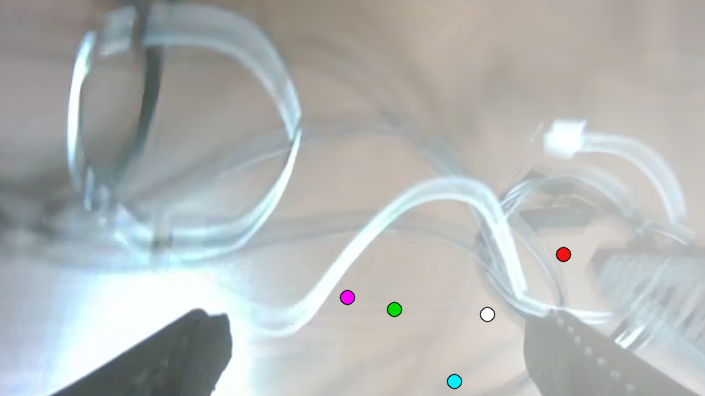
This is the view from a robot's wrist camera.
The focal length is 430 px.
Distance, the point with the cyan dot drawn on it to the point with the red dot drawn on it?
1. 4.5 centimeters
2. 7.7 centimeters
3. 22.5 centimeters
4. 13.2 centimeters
4

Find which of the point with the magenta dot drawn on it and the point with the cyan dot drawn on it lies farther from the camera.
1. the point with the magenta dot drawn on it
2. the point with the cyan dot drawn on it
2

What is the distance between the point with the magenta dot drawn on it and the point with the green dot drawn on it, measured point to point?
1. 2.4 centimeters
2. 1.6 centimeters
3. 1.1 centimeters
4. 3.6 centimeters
4

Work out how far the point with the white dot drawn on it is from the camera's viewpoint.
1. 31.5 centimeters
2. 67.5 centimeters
1

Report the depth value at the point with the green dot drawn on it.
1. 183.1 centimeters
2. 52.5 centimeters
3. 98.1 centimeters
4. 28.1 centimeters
4

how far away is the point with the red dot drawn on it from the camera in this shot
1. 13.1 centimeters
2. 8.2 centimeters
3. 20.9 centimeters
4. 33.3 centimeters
4

